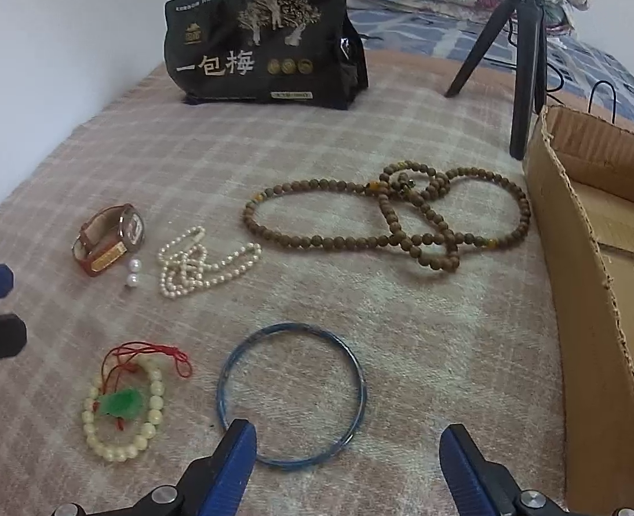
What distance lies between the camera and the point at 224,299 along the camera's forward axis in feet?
0.638

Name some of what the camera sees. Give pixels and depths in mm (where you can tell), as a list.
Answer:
- red-strap watch (109,240)
- long brown bead necklace (393,225)
- black snack bag (266,45): 330 mm
- black tripod (521,45)
- pearl necklace (202,269)
- blue bangle (292,396)

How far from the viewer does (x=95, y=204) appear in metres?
0.289

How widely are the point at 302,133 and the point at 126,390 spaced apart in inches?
9.90

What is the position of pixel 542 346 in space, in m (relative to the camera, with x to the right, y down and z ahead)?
(0.116, 0.040, 0.152)

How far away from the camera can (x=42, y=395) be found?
169 mm

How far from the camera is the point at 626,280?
169 millimetres

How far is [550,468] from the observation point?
0.112 metres

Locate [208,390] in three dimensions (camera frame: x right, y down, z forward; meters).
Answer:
(-0.054, 0.062, 0.160)

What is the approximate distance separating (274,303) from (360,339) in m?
0.050

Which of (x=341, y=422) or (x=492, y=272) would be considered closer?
(x=341, y=422)

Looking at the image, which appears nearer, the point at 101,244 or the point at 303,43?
the point at 101,244

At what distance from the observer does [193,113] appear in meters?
0.386

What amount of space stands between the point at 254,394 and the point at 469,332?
10.9 centimetres

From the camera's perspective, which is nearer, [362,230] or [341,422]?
[341,422]

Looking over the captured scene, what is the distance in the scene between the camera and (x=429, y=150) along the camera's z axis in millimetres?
276

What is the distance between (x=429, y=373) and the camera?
0.499ft

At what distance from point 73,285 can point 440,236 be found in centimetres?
25.7
